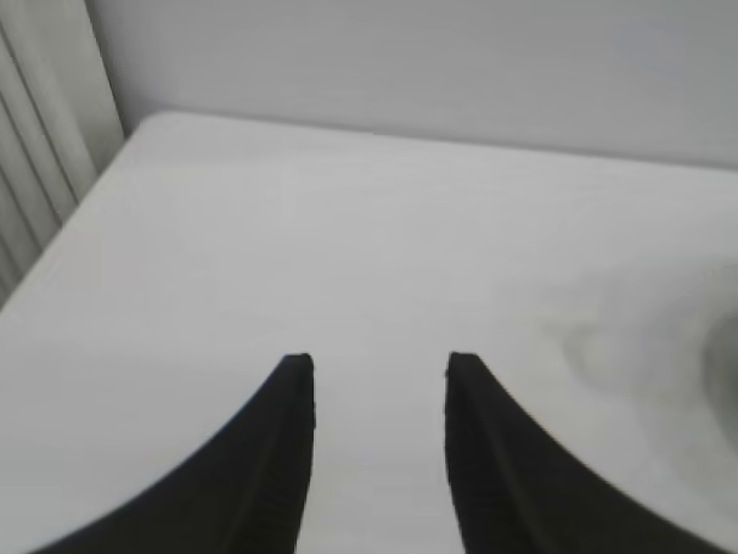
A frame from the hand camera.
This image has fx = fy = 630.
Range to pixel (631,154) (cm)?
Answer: approx. 66.7 cm
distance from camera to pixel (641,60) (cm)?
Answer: approx. 59.3 cm
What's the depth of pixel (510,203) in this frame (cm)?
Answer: approx. 60.0 cm
